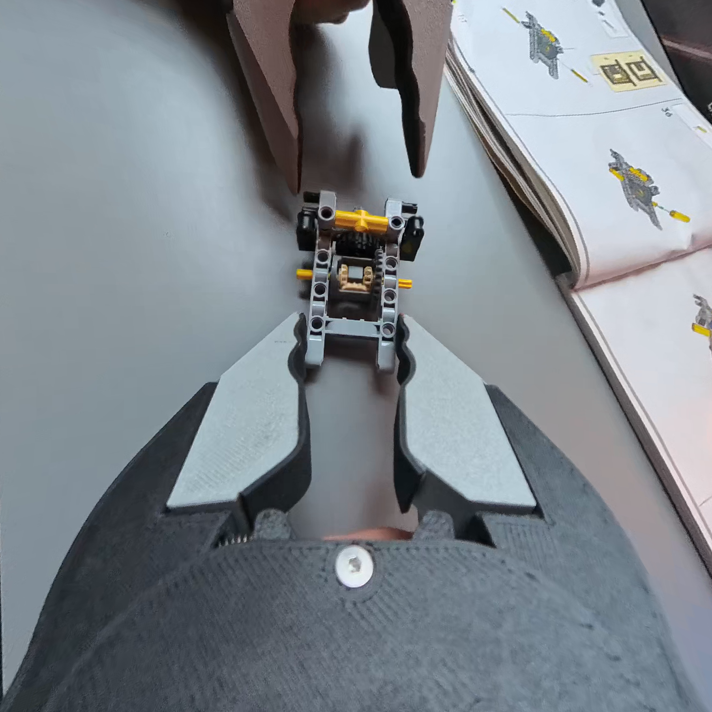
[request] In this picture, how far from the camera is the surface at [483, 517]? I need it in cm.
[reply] 6.2
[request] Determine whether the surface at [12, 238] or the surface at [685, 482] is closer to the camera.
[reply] surface at [12, 238]
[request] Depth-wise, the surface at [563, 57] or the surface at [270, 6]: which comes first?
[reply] surface at [270, 6]
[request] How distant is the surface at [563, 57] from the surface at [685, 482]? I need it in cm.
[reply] 30.3
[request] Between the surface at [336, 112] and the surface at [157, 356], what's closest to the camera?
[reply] surface at [157, 356]
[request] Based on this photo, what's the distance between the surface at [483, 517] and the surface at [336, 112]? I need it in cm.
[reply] 21.9
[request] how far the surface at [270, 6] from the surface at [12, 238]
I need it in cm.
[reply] 14.2
